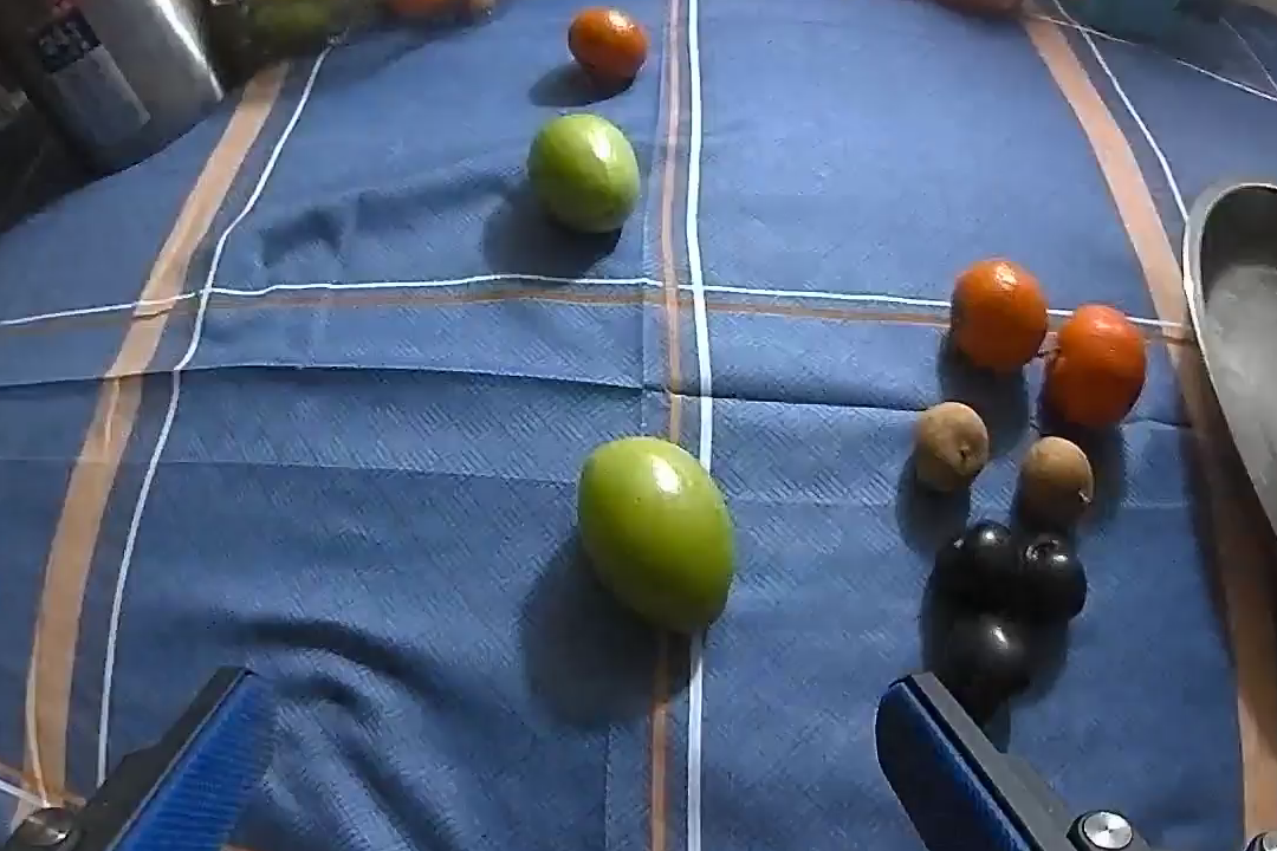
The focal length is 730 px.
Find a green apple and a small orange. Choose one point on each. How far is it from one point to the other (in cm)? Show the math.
Green apple: at (652, 515), depth ~ 18.0 cm
Small orange: at (1000, 313), depth ~ 19.6 cm
Difference across the image ~ 13.0 cm
Depth difference = 19.6 - 18.0 = 1.6 cm
Total distance = sqrt(difference across the image**2 + depth difference**2) = sqrt(13.0**2 + 1.6**2) = 13.1 cm
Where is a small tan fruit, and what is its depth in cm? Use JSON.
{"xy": [954, 441], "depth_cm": 18.9}
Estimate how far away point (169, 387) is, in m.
0.26
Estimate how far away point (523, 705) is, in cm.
19.4
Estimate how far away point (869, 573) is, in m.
0.20
